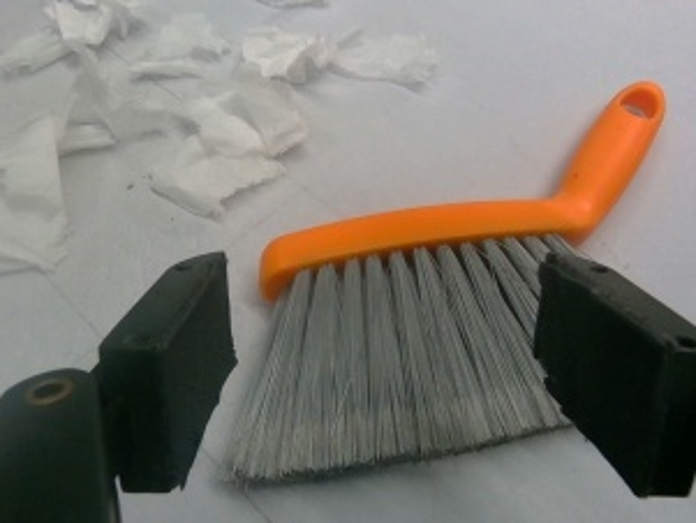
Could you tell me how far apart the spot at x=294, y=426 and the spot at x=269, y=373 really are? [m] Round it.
0.02 m
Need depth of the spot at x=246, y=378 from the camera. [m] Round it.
0.15 m
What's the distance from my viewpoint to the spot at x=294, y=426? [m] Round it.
0.14 m
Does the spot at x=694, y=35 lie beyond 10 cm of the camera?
yes
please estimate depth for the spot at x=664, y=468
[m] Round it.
0.07 m
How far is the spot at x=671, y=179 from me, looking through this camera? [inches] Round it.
9 in
